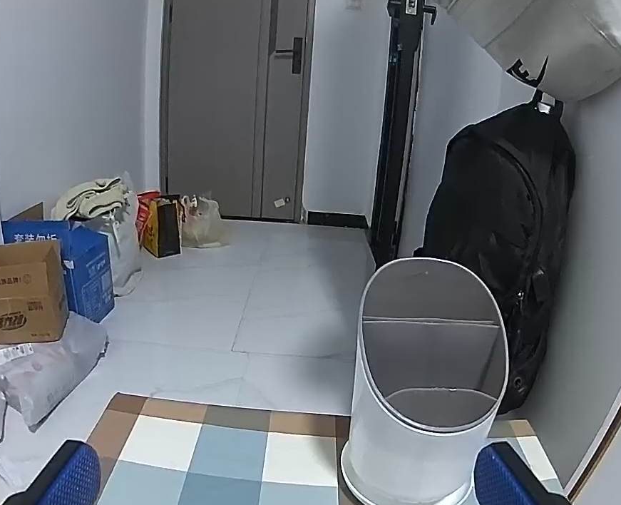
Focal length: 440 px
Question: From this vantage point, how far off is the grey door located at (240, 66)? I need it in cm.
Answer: 235.2cm, roughly.

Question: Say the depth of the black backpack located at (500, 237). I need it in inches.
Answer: 18.8in.

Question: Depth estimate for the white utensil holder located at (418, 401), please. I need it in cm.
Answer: It's 27.6cm away.

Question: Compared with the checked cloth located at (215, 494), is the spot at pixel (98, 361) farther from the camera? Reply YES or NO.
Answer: YES

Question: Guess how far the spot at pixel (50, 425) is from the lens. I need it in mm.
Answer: Approximately 857mm.

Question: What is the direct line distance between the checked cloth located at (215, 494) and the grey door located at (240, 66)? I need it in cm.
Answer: Estimated: 243.0cm.

